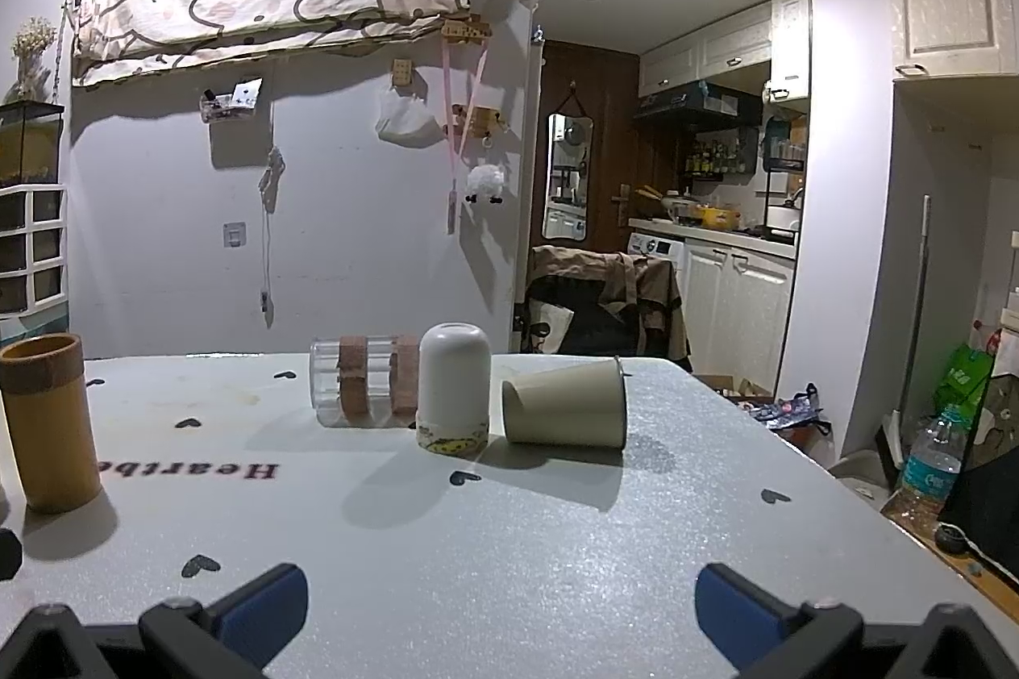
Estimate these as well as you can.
Which word wrongly describes where the beige cup at (571, 404) is relative to the brown cup at (39, 372), left or right?

Left

To make 'the beige cup at (571, 404) is ___ the camera than the brown cup at (39, 372)' false, which would you put in the blank, closer to or farther from?

Closer to

Should a gripper that must stay clear of the beige cup at (571, 404) avoid moving right from the brown cup at (39, 372), as seen by the camera?

Yes

